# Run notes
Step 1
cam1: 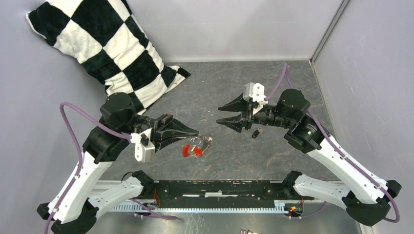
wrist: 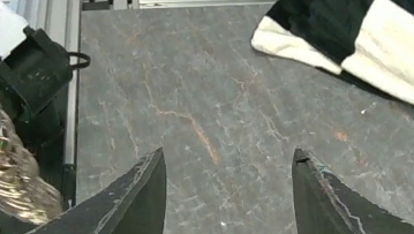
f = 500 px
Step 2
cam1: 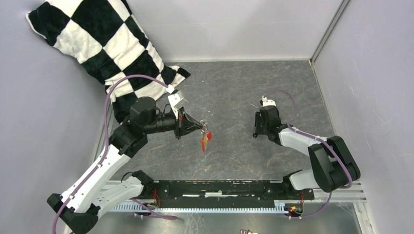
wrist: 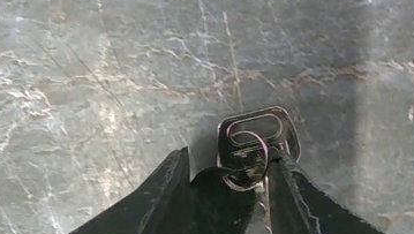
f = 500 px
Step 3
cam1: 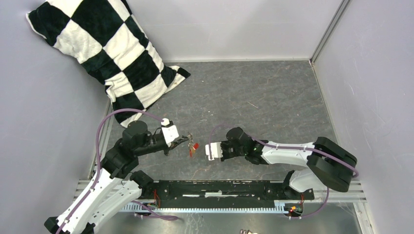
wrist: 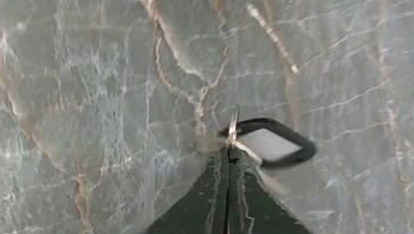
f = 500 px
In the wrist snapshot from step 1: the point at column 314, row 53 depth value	71.2 cm
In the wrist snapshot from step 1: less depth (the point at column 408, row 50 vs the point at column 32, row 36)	The point at column 32, row 36
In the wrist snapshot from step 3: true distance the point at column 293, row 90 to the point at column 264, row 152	2.8 cm
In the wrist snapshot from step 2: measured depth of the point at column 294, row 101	15.1 cm
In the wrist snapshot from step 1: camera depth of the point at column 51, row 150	59.2 cm
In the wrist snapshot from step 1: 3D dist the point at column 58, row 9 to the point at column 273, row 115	36.1 cm
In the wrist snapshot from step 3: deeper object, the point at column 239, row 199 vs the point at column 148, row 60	The point at column 148, row 60
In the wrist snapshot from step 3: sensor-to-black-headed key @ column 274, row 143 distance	18.7 cm
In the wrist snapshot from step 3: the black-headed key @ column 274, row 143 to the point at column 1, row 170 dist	9.4 cm
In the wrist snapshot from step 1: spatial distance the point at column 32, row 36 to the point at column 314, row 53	38.9 cm
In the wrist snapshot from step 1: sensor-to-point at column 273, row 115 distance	65.6 cm
